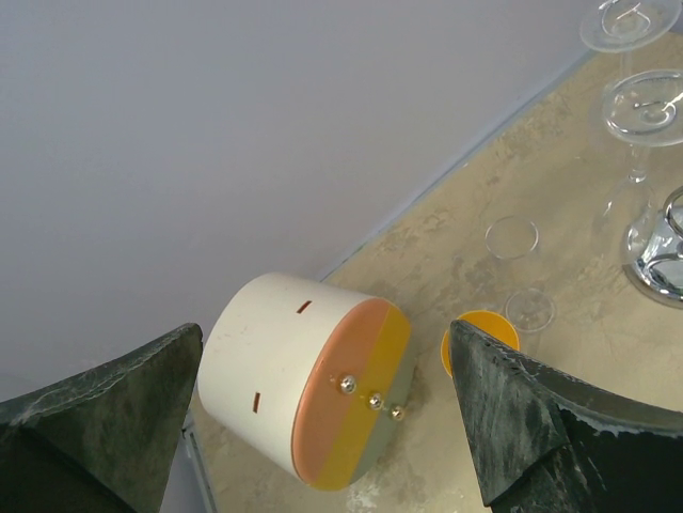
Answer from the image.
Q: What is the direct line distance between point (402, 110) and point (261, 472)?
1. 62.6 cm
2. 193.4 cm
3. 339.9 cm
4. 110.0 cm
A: 1. 62.6 cm
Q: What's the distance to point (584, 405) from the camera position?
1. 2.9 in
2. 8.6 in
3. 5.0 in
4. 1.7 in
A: 1. 2.9 in
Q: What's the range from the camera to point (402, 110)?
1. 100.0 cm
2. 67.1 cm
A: 2. 67.1 cm
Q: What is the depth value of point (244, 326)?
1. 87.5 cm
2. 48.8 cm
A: 2. 48.8 cm
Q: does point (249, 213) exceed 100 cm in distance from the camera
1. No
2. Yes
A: 1. No
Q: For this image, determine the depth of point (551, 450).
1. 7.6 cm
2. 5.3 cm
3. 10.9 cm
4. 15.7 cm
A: 1. 7.6 cm
